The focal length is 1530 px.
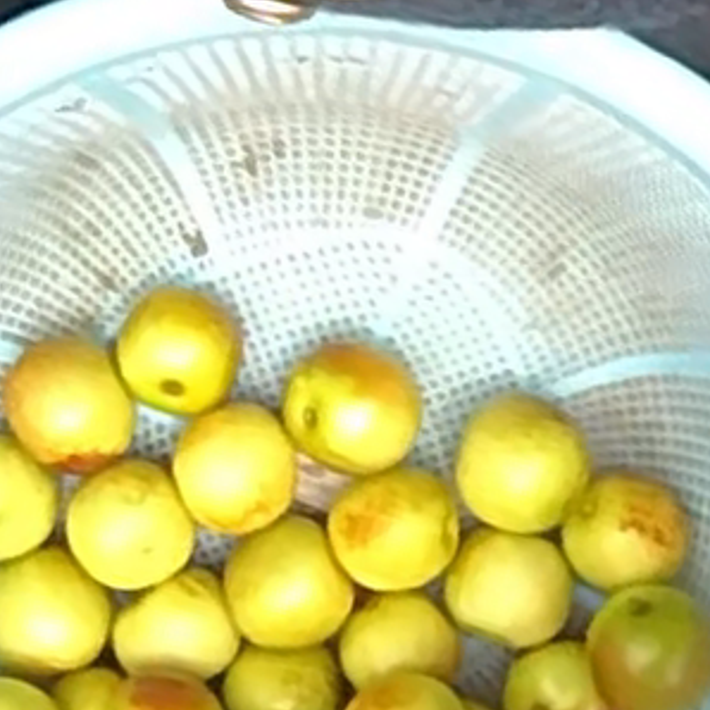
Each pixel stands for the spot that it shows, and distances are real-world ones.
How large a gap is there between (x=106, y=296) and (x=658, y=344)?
0.148 metres

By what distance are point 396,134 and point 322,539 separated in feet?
0.351

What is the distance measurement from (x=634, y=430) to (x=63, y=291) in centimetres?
16.1

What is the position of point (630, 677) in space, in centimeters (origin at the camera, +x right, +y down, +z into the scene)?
(6.9, 8.1, 38.4)

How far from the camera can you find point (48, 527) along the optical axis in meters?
0.404

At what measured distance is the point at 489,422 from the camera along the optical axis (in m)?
0.396

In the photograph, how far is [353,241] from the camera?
412 millimetres

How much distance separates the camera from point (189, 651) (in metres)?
0.401

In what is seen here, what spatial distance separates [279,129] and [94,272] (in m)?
0.063

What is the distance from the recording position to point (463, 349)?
419 millimetres

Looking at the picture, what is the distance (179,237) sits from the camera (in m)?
0.409

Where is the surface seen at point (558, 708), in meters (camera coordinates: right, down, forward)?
(0.054, 0.094, 0.404)

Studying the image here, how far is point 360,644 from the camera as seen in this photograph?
407 mm

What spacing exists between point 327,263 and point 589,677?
0.131 m

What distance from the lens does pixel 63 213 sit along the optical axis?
15.76 inches

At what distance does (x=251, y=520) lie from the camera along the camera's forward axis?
1.296ft

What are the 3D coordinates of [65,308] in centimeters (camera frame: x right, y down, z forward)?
(-7.8, -1.3, 41.2)

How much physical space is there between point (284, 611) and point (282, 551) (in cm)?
1.6
